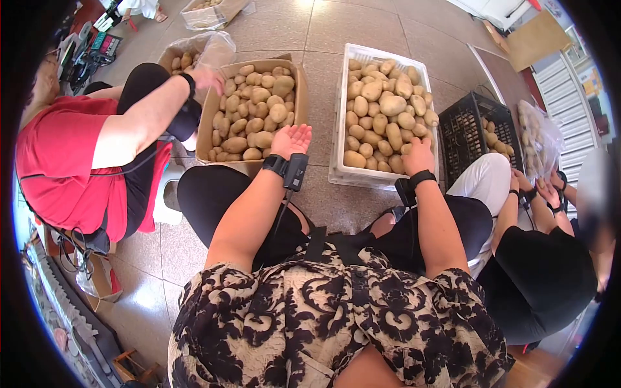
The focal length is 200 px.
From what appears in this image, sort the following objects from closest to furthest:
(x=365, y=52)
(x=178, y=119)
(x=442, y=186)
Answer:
(x=178, y=119), (x=365, y=52), (x=442, y=186)

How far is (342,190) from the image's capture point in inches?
30.74

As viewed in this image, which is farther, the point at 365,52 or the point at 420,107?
the point at 365,52

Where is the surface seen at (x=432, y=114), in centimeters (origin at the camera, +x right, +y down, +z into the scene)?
(35.7, -23.1, 51.4)

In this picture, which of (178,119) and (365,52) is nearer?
(178,119)

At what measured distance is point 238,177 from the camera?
16.37 inches

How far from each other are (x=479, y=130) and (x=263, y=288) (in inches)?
33.39

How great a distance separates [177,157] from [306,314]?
0.91 m

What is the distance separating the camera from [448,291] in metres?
0.23

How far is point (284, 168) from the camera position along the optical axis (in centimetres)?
38.6

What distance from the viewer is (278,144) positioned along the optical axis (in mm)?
414

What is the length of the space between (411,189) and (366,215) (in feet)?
1.27

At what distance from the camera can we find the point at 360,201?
781 mm

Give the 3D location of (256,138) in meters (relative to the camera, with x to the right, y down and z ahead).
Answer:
(-0.185, -0.154, 0.577)

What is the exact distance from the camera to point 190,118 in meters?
0.56

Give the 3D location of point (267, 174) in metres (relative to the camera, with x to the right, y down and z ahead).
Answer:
(-0.096, -0.027, 0.375)

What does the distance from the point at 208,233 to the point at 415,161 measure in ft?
1.62

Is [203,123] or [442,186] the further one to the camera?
[442,186]

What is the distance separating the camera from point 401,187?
43.4cm

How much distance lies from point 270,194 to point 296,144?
0.17 m

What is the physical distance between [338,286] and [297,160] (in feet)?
0.76

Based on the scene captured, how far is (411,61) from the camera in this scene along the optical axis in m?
0.58

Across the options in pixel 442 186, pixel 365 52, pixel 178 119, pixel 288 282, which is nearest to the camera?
pixel 288 282
